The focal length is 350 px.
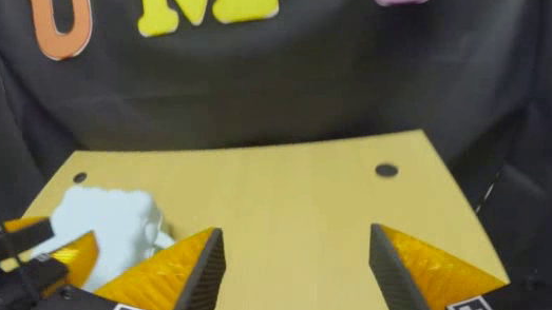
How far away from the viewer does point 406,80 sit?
0.731 metres

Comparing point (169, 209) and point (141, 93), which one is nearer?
point (169, 209)

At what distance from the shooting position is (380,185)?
0.674 m

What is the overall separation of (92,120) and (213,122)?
1.379 ft

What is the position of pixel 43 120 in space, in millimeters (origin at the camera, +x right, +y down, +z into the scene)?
(-823, -91, 965)

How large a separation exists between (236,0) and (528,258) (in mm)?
1297

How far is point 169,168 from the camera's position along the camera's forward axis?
84.2 centimetres

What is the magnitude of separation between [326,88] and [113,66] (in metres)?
0.585

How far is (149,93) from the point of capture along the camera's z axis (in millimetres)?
835

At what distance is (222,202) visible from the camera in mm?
702

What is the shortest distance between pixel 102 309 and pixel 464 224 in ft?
1.992

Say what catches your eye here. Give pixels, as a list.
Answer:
- white plush toy [111, 216]

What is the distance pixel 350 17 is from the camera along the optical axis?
63.7cm

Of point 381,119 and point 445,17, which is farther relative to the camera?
point 381,119

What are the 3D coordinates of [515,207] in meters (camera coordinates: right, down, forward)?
(0.804, 0.249, 0.915)

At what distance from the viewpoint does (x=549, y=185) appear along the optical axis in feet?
2.512

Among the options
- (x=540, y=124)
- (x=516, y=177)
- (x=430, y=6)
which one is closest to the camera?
(x=430, y=6)

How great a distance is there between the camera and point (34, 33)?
779 mm
